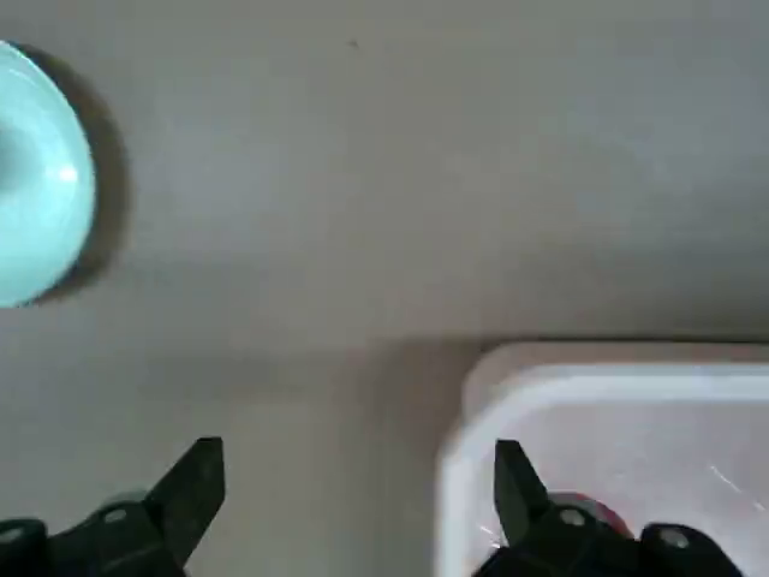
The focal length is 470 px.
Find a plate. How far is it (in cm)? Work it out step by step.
Location: (46, 162)
Edge pixels: (48, 76), (48, 289)
Apparent size = 289 - 76 = 213 px
Physical size ≈ 15.3 cm
Depth = focal length × physical size / apparent size = 470 × 15.3 / 213 = 33.8 cm
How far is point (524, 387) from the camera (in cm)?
21.7
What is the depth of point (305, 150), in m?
0.342
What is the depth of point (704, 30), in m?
0.310
